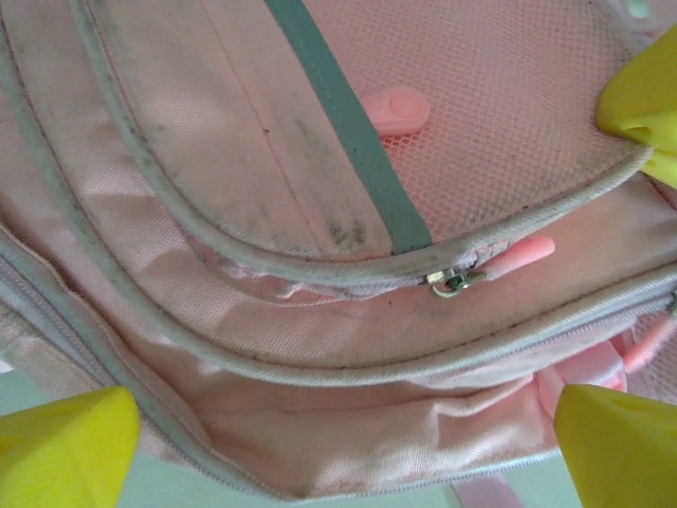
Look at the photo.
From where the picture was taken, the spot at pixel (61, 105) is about 12.7 cm away.
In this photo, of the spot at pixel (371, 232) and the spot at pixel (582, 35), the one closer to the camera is the spot at pixel (371, 232).
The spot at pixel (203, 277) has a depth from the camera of 12.1 cm.
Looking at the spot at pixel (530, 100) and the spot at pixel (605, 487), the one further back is the spot at pixel (530, 100).
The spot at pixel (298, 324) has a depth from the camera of 12.4 cm.
